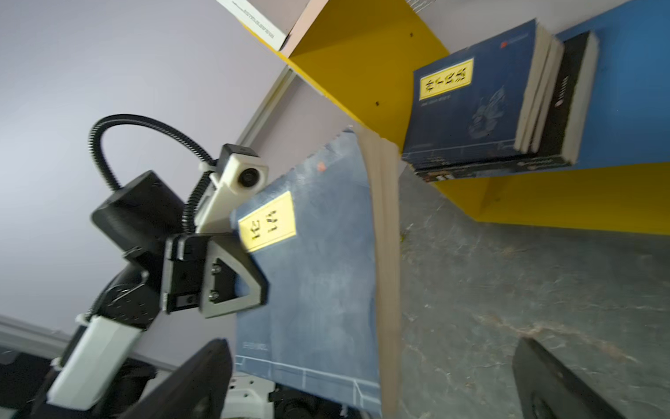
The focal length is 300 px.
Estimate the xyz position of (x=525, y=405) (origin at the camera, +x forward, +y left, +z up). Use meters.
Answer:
(0.084, -0.056, -0.053)

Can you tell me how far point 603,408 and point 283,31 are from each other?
35.3 cm

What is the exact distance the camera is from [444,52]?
462mm

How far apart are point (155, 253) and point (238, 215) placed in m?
0.135

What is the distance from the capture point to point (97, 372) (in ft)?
1.323

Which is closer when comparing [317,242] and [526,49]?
[317,242]

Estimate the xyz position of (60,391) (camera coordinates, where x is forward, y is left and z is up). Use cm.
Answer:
(40.2, 31.3, -19.4)

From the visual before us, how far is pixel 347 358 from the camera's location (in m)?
0.159

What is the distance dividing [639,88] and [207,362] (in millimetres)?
377

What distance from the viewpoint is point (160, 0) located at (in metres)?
0.641

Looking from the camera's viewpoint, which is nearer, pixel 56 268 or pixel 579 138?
pixel 579 138

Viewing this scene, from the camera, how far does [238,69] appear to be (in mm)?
709

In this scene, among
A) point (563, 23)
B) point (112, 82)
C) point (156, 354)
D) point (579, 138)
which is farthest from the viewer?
point (156, 354)

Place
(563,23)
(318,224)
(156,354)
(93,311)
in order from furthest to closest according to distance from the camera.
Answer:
(156,354) > (563,23) > (93,311) > (318,224)

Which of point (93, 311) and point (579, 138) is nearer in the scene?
point (579, 138)

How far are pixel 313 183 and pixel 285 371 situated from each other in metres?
0.117

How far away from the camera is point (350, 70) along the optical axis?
394 mm

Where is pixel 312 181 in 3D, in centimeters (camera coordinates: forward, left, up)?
(19.6, 1.3, 1.8)

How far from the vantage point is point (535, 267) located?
38.9 cm

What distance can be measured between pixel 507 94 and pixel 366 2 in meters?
0.241

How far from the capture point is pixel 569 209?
1.215 feet

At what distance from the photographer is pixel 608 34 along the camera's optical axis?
0.284 meters

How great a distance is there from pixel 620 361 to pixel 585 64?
28.5 centimetres
